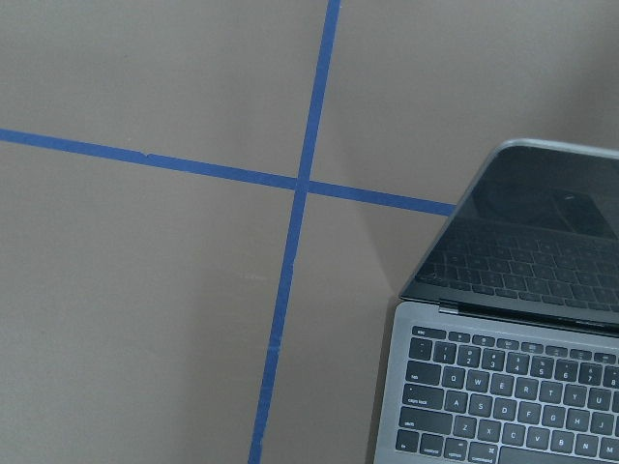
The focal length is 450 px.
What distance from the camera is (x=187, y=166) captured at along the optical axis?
374 mm

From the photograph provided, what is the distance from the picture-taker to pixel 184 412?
37.8 centimetres

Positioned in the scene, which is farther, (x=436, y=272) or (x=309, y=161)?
(x=309, y=161)

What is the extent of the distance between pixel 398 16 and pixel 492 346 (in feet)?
0.91

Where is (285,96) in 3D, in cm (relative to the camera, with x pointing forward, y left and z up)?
(36.9, 1.9, 11.3)

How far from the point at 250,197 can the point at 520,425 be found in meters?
0.28

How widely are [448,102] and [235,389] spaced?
29.3 cm

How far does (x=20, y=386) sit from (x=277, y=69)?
0.35 meters

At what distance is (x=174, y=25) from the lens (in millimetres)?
373

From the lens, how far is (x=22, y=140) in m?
0.38

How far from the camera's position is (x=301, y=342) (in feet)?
1.22

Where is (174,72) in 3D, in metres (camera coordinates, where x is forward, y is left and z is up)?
(0.373, 0.112, 0.134)

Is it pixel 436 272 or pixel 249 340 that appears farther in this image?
pixel 249 340

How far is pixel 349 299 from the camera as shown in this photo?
370 mm

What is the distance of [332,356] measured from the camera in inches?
14.60

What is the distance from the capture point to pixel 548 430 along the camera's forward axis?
35.4cm

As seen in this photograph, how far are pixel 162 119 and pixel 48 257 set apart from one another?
152 millimetres

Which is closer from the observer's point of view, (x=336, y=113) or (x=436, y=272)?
(x=436, y=272)

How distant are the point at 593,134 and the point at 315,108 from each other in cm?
22.3

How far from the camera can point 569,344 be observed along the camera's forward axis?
355 mm

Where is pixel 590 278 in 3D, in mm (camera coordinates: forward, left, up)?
(276, -173, -28)
